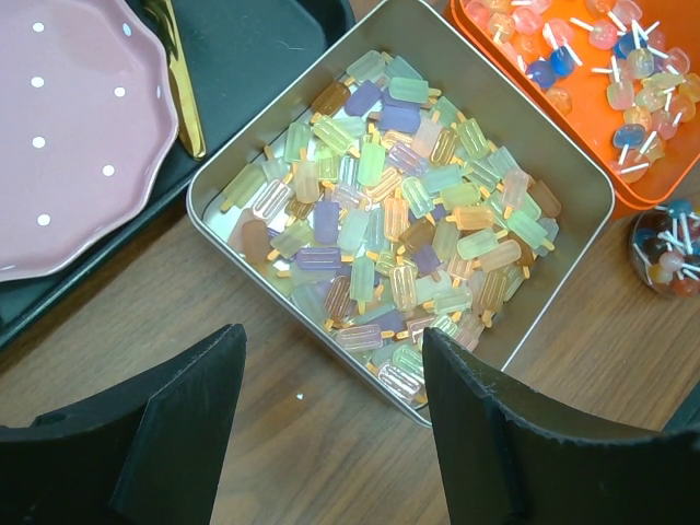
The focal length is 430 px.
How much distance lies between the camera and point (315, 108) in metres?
0.279

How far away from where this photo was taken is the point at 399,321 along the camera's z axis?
263 mm

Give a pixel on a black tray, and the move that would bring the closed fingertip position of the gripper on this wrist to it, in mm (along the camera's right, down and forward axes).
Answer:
(263, 56), offset (-54, -163, 132)

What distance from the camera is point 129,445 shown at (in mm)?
70

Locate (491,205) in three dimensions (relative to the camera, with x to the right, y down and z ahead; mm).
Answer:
(91, -41, 287)

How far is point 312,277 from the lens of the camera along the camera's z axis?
10.22 inches

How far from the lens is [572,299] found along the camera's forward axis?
0.995 feet

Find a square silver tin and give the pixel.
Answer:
(219, 224)

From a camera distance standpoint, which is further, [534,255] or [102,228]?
[534,255]

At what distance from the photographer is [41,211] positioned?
23.0 cm

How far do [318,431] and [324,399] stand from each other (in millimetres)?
19

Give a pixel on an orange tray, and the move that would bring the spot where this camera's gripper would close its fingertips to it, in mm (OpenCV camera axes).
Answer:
(569, 126), offset (135, -108, 103)

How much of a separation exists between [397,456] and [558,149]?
21.4 cm

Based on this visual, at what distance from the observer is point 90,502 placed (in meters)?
0.060

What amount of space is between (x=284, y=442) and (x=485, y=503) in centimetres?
19.1

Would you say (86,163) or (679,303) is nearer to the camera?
(86,163)

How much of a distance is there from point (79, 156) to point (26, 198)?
3.5cm

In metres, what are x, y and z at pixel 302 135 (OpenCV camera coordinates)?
(-0.035, -0.084, 0.274)

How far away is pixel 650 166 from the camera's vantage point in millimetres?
318

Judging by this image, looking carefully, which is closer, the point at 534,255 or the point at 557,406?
the point at 557,406
